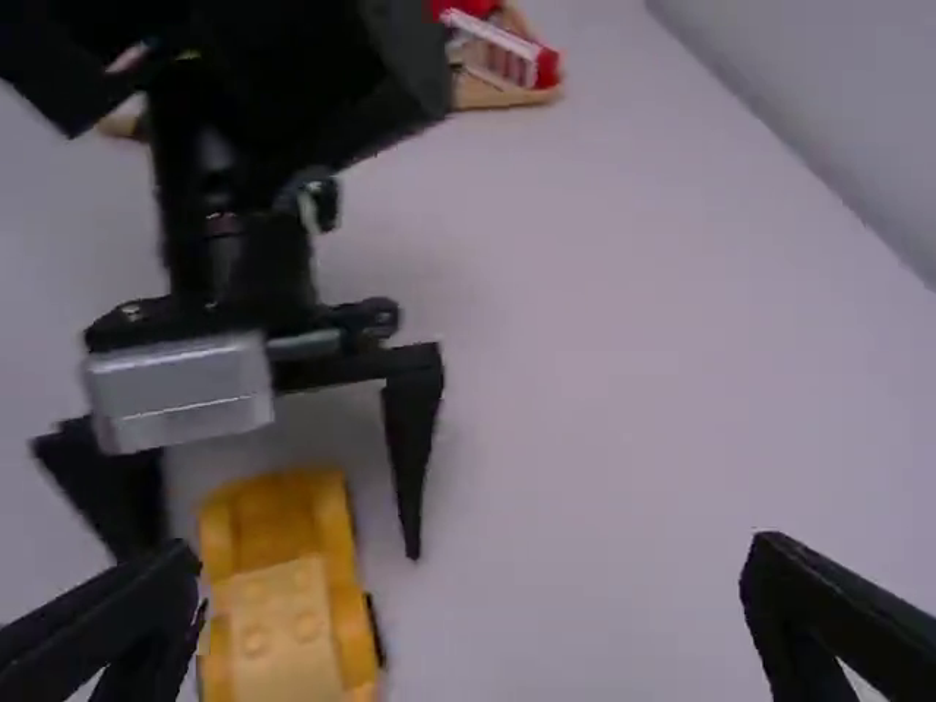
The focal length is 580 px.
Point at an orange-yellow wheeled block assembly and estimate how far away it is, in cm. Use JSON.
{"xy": [290, 632], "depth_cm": 18.7}
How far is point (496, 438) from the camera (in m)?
0.284
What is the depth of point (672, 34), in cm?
61.0
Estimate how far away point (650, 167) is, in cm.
44.5
